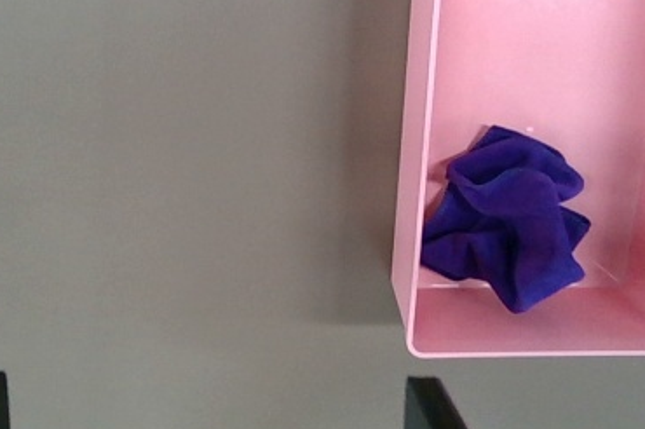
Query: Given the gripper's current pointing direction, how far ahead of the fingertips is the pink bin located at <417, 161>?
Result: 0.348 metres
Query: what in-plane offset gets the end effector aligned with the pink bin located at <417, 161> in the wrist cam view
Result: 0.134 metres to the right / 0.008 metres up
